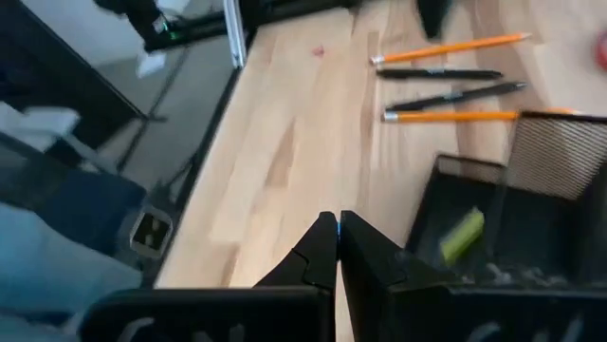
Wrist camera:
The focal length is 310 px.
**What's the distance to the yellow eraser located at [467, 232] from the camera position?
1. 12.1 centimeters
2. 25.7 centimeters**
2.

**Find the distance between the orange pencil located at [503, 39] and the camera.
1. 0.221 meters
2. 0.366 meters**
2.

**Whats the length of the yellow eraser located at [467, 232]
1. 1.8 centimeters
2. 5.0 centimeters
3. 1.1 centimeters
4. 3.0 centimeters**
2.

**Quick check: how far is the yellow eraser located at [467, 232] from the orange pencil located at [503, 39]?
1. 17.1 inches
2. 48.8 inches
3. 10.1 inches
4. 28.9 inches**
3.

